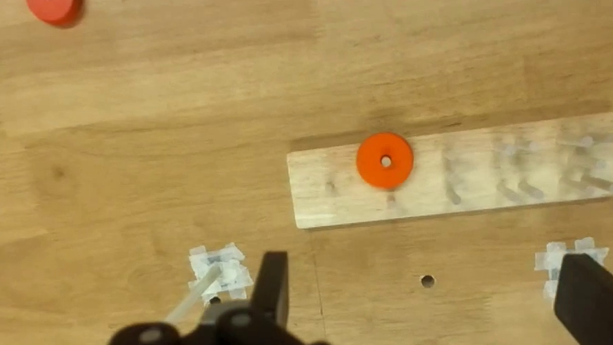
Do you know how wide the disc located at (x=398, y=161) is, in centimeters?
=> That'd be about 3.8 centimeters.
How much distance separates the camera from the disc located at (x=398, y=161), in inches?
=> 13.1 inches.
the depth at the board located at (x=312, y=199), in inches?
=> Roughly 13.9 inches from the viewpoint.
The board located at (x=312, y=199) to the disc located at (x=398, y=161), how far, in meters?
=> Estimated: 0.065 meters.
